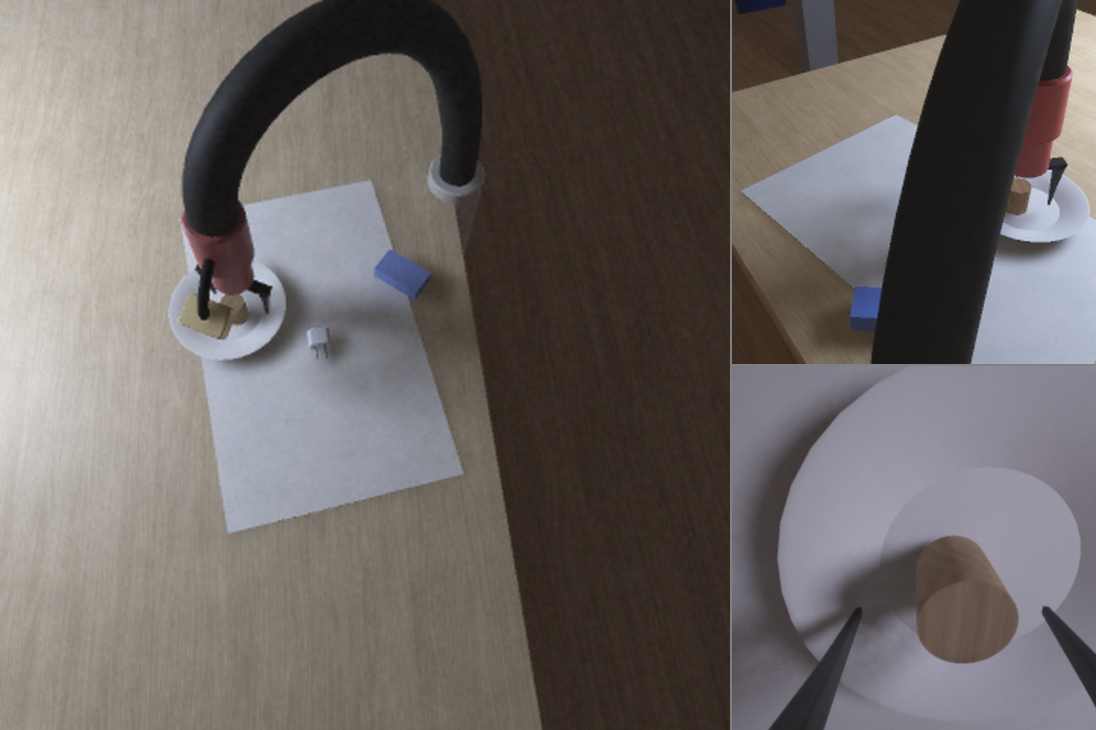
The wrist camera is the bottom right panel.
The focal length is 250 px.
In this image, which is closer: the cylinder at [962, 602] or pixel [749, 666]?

The cylinder at [962, 602] is nearer.

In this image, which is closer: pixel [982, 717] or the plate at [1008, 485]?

The plate at [1008, 485] is nearer.

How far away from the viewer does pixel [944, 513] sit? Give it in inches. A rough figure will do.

The camera is 4 in from pixel [944, 513].

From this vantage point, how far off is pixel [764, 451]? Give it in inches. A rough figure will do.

Somewhere near 4 in.

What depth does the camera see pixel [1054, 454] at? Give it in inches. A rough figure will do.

Looks like 4 in.

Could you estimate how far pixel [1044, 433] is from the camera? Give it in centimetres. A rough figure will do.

I'd estimate 9 cm.

